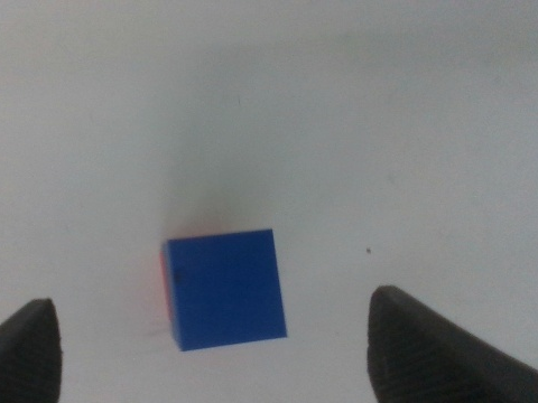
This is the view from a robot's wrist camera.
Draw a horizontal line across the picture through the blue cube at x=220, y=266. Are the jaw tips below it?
Yes
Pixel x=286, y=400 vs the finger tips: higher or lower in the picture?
Lower
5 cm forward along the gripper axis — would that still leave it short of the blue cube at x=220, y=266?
Yes
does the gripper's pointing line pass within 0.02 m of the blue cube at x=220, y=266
No
